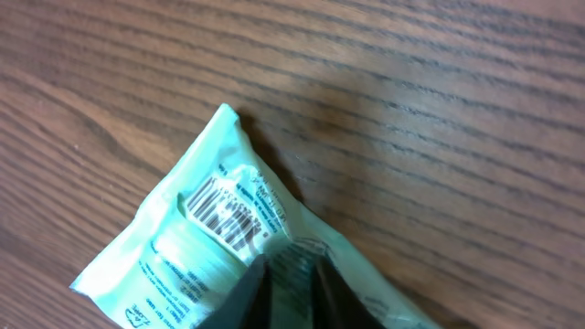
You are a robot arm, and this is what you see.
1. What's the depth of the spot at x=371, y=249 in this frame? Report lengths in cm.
11.2 centimetres
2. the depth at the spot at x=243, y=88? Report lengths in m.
0.115 metres
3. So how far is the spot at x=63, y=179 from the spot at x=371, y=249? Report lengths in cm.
13.6 centimetres
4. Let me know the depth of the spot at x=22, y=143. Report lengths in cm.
13.3 centimetres
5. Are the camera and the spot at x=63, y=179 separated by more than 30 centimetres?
no
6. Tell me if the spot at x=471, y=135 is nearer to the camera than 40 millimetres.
no
